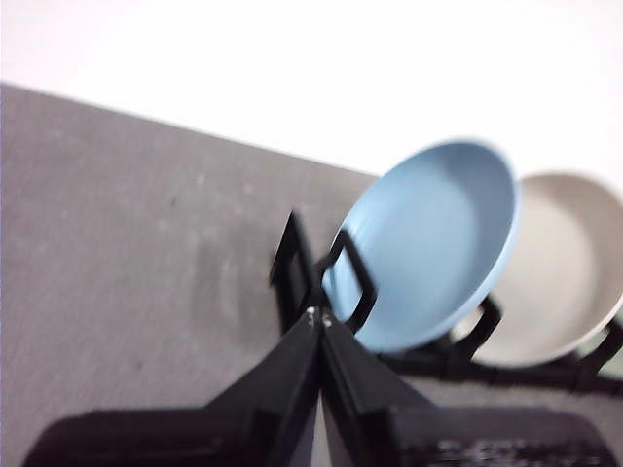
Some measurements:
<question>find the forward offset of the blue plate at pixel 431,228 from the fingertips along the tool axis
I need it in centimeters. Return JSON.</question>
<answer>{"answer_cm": 26.4}</answer>
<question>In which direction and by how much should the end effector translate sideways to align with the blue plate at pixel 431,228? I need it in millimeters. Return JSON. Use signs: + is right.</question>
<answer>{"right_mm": 103}</answer>
